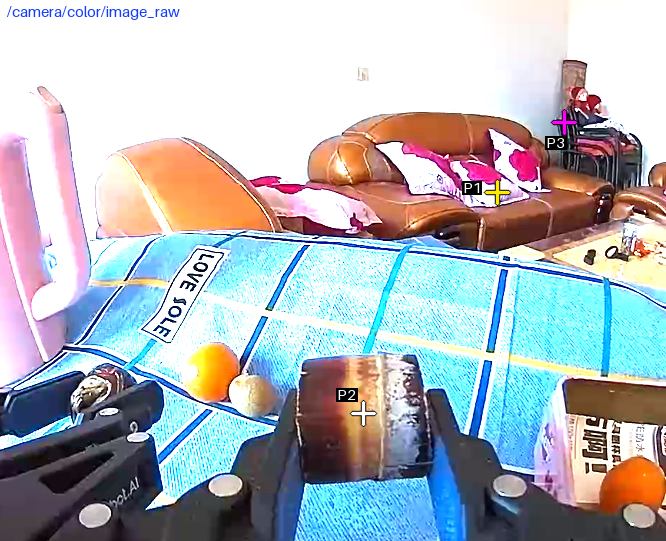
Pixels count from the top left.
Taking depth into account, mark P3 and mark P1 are 6.0 feet apart.
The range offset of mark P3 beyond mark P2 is 11.0 feet.
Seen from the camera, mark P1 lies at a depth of 7.8 feet.
